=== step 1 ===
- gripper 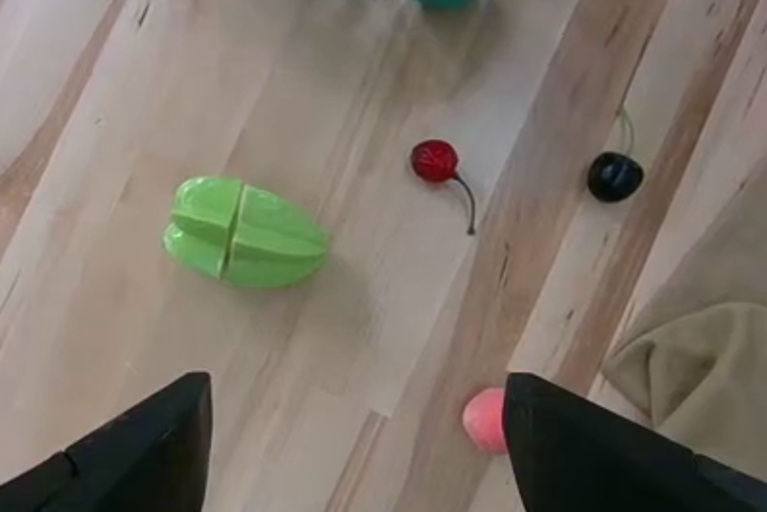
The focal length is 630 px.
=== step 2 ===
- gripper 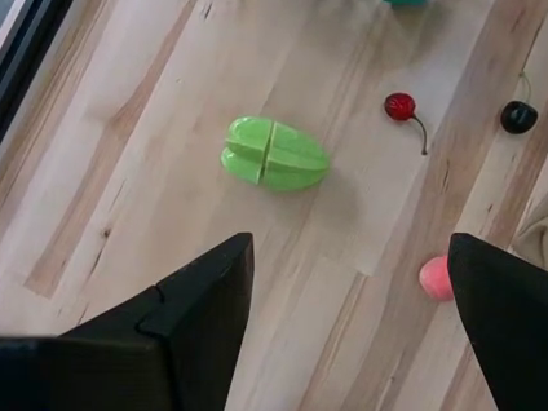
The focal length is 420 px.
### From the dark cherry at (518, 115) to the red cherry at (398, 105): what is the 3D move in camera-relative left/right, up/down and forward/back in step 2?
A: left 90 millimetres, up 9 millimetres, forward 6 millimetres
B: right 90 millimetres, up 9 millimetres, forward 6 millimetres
A: left 90 millimetres, up 9 millimetres, forward 6 millimetres

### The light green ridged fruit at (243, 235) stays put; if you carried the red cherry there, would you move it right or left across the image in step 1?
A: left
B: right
A: left

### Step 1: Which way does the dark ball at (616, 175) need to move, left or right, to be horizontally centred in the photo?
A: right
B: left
B: left

